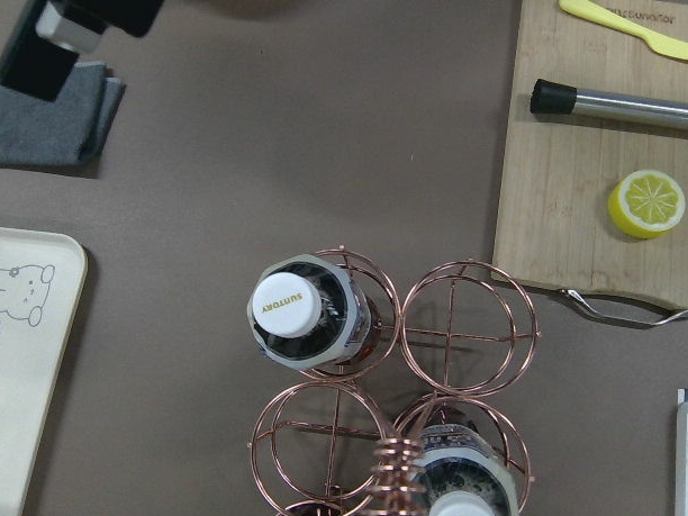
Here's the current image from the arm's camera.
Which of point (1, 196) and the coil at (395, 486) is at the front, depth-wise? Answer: coil at (395, 486)
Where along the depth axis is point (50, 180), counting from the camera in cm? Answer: 53.1
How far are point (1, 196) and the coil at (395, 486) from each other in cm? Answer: 48.1
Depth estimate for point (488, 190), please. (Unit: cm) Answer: 51.0
